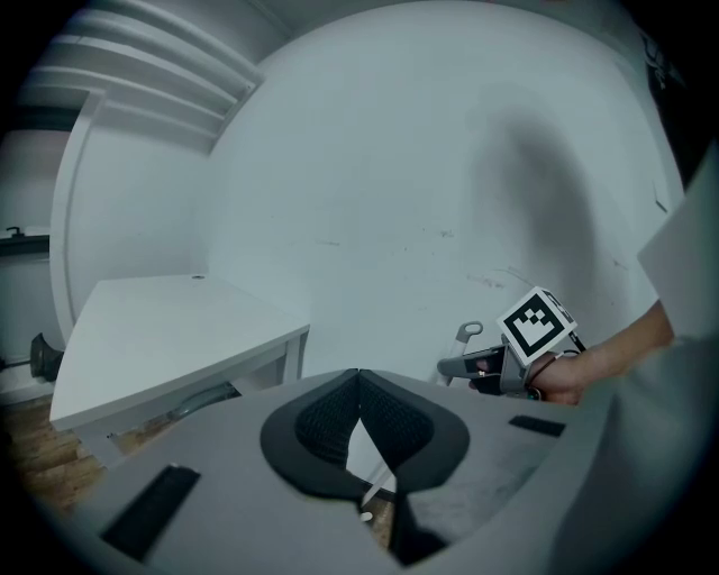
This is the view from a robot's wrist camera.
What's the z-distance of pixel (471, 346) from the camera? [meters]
About 0.338 m
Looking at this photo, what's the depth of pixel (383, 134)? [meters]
About 0.371 m
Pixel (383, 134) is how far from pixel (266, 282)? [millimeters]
About 609 mm
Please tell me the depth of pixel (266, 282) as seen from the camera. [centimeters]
About 58.1 cm
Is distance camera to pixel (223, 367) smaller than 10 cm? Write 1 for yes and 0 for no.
0
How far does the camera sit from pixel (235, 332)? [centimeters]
About 36.3 cm
